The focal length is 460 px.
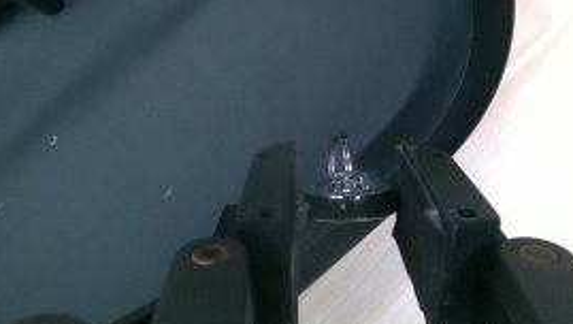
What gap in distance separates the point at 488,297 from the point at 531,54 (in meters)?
0.164

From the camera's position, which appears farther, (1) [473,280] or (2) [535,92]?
(2) [535,92]

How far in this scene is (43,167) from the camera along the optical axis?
18.6 centimetres

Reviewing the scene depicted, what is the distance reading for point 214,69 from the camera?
18.8 centimetres

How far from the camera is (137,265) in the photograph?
19.4cm

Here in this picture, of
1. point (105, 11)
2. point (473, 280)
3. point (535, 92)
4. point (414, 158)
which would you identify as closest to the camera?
point (473, 280)

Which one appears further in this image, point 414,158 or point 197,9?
point 197,9

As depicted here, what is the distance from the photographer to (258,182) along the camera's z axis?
0.290ft

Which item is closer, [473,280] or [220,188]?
[473,280]

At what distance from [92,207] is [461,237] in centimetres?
15.7

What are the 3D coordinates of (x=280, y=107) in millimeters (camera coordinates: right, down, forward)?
(-2, -23, 193)

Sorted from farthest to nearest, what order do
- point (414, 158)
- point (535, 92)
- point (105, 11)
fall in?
point (535, 92)
point (105, 11)
point (414, 158)

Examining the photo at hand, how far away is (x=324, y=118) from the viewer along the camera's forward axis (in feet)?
0.640

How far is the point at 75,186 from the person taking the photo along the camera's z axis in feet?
0.618

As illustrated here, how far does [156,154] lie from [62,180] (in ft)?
0.125

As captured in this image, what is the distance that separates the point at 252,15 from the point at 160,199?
8.4 cm

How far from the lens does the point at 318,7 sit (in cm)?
19.0

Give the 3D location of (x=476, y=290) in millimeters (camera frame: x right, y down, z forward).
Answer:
(32, 22, 78)

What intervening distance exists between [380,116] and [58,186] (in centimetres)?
13.5

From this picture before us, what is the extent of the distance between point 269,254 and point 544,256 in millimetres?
43

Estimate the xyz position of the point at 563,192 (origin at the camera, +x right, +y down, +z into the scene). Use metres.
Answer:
(0.130, 0.015, 0.211)

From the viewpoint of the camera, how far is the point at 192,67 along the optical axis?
0.187 meters

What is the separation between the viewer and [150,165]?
190 mm
